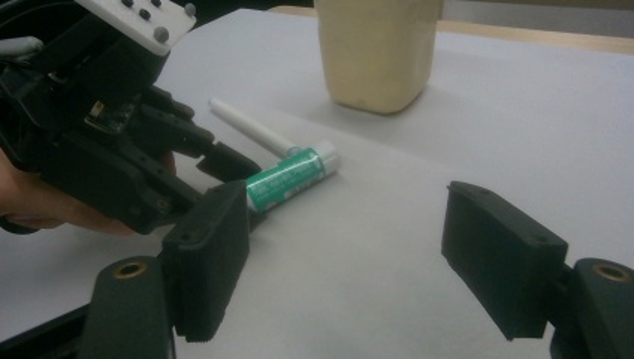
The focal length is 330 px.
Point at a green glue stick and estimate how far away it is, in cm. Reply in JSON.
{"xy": [304, 168], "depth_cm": 22.7}
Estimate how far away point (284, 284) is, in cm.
18.8
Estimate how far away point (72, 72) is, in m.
0.126
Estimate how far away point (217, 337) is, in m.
0.171
